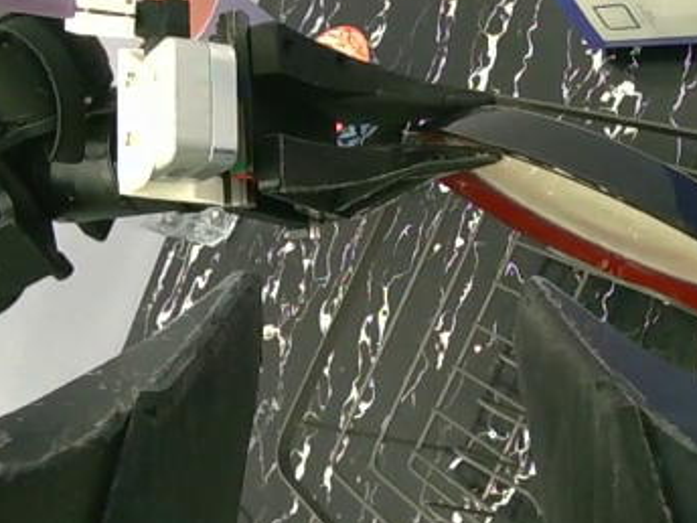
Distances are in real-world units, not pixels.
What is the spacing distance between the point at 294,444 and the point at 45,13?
44.3 cm

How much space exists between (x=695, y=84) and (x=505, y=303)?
0.18 m

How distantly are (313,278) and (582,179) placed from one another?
415 millimetres

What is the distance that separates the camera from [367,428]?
589 mm

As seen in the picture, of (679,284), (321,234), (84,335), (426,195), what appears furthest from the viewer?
(84,335)

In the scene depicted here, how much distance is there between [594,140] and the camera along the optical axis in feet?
1.01

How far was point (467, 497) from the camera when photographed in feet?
1.67

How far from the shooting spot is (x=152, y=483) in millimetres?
88

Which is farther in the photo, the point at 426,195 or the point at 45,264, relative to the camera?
the point at 426,195

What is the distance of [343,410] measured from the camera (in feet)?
2.01

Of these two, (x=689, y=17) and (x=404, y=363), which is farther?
(x=404, y=363)

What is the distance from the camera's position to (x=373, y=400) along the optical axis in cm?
59.4

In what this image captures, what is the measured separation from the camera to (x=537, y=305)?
0.13m

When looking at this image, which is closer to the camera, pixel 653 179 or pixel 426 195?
pixel 653 179

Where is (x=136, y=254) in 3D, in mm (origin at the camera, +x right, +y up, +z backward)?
(-234, 10, -898)

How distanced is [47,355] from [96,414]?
83.3cm

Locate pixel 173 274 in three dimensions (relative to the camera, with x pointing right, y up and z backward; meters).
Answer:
(-0.186, -0.012, -0.863)

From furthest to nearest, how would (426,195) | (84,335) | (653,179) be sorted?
(84,335) > (426,195) > (653,179)

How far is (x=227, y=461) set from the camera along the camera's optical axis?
12.5 cm

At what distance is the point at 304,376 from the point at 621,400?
58.0cm

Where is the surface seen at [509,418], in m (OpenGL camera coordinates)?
(0.101, -0.097, -0.503)

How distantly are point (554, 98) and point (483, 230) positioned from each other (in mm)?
107

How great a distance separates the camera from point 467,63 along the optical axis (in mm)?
625
